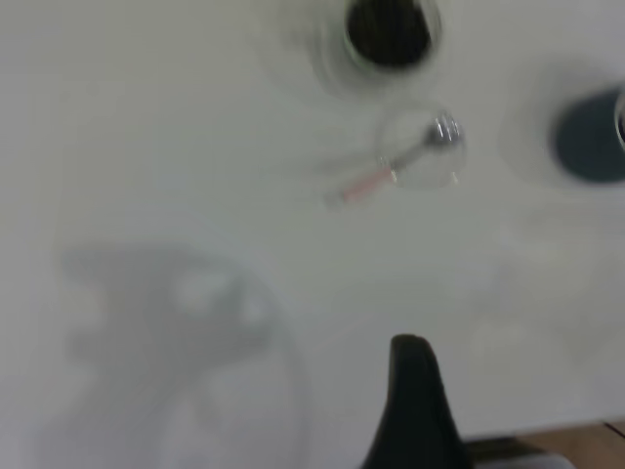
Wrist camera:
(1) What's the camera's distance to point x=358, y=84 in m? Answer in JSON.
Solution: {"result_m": 0.564}
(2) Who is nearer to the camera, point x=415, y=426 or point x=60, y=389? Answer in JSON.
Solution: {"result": "point x=415, y=426"}
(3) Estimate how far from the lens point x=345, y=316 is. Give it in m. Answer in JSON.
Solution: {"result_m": 0.550}
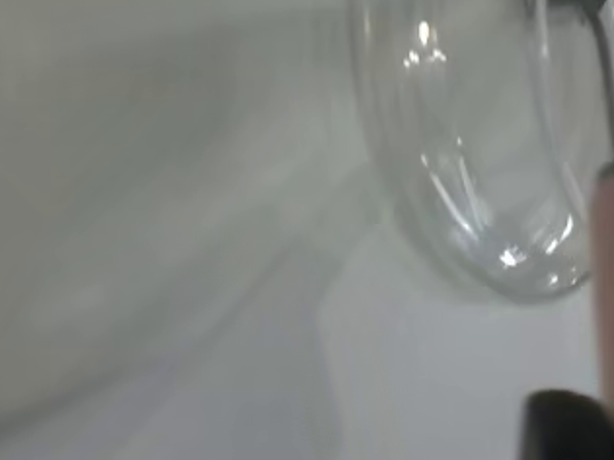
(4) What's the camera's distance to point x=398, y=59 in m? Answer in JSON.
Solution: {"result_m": 0.188}
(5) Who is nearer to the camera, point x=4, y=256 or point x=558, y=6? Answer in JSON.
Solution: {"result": "point x=4, y=256"}
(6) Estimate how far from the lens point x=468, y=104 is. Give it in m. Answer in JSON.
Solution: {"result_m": 0.205}
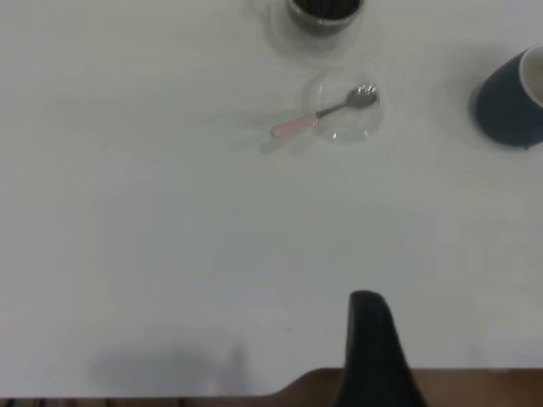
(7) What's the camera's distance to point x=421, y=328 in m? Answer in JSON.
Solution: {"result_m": 0.523}
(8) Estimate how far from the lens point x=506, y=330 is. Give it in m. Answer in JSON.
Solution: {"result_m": 0.534}
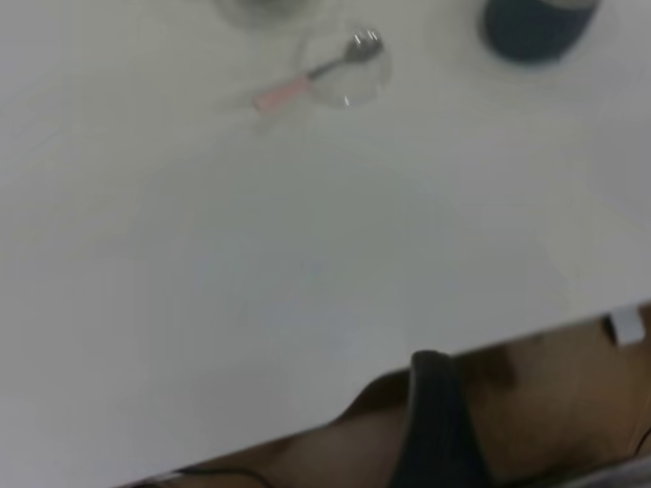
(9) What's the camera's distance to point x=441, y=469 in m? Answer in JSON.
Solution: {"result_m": 0.084}
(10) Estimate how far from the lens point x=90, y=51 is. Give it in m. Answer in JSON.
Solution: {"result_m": 0.569}
